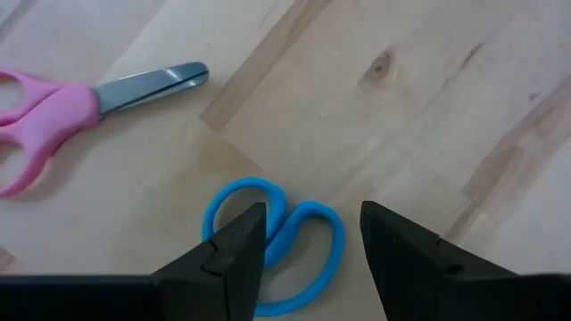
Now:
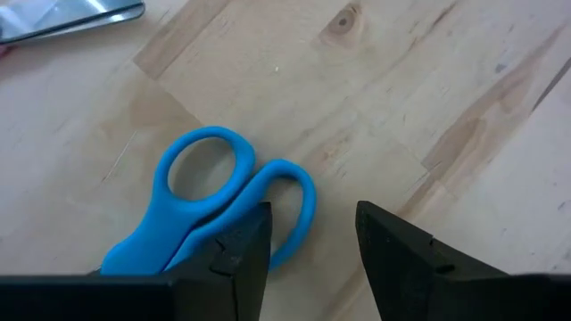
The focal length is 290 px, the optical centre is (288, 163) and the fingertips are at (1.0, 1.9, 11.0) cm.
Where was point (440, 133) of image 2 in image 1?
[478, 162]
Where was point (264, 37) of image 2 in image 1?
[309, 88]
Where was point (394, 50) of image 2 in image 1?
[429, 89]
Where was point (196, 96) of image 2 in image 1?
[253, 144]
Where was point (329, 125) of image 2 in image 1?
[371, 163]
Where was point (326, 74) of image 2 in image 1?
[367, 116]
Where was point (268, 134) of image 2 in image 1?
[313, 177]
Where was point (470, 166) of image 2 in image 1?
[510, 191]
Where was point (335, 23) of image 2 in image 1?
[371, 70]
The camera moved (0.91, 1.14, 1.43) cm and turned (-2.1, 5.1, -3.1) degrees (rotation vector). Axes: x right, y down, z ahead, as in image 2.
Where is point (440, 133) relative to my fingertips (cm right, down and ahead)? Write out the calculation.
Same point in image 1: (478, 162)
Lens distortion: small
With the camera's turn undone = (478, 162) rotated by (2.1, -5.1, 3.1) degrees = (443, 161)
Disparity in y = 161 - 133 = 28 px
Pixels from centre = 161 - 163 = -2 px
Depth = (focal length * move down - pixels from centre * move ahead) / disparity = (290 * 1.14 - (-2) * 1.43) / 28 = (330.6 - (-2.86)) / 28 = 333.46 / 28 = 11.9 cm
Right of the camera = (x - centre x) * depth / focal length = (440 - 288) * 11.9 / 290 = 6.2 cm
Down from the camera = (y - centre y) * depth / focal length = (133 - 163) * 11.9 / 290 = -1.2 cm
From the fingertips = (right, down, depth) - fingertips = (6.2, -1.2, 11.9) - (1.0, 1.9, 11.0) = (5.2, -3.1, 0.9) cm
Between the fingers? no
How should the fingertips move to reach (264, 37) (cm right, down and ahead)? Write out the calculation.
Same point in image 1: (309, 88)
Lens distortion: small
With the camera's turn undone = (309, 88) rotated by (2.1, -5.1, 3.1) degrees = (288, 77)
Disparity in y = 77 - 37 = 40 px
Pixels from centre = 77 - 163 = -86 px
Depth = (focal length * move down - pixels from centre * move ahead) / disparity = (290 * 1.14 - (-86) * 1.43) / 40 = (330.6 - (-122.98)) / 40 = 453.58 / 40 = 11.3 cm
Right of the camera = (x - centre x) * depth / focal length = (264 - 288) * 11.3 / 290 = -0.9 cm
Down from the camera = (y - centre y) * depth / focal length = (37 - 163) * 11.3 / 290 = -4.9 cm
From the fingertips = (right, down, depth) - fingertips = (-0.9, -4.9, 11.3) - (1.0, 1.9, 11.0) = (-1.9, -6.8, 0.3) cm
Between the fingers? no
